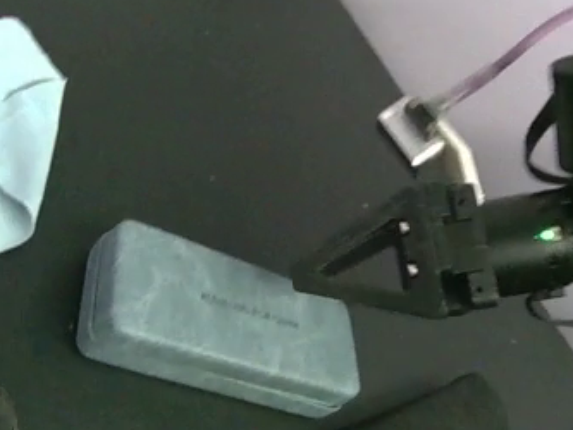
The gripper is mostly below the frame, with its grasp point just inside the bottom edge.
Sideways distance, fingertips to the case?
left 3.0 inches
Is the case beyond where the jaws end up after a 4.7 inches advance along their pointing direction? Write 1 for yes and 0 for no.
1
